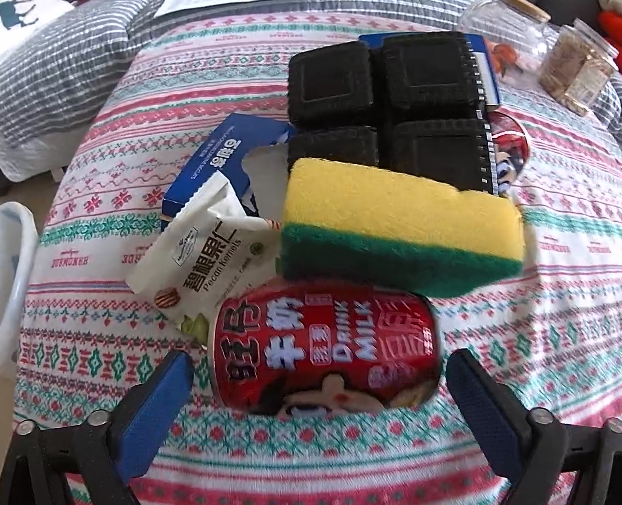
How far is the black plastic tray at column 386, row 97 located from the red milk can at column 325, row 352?
4.8 inches.
distance from camera to the patterned tablecloth at column 581, row 287?
6.5 inches.
Is the red milk can at column 325, row 352 nearer to the camera than the white pecan wrapper at column 206, row 256, or the other way round?
The red milk can.
Is point column 188, row 124 further away from the camera than the yellow-green sponge at column 401, row 232?
Yes.
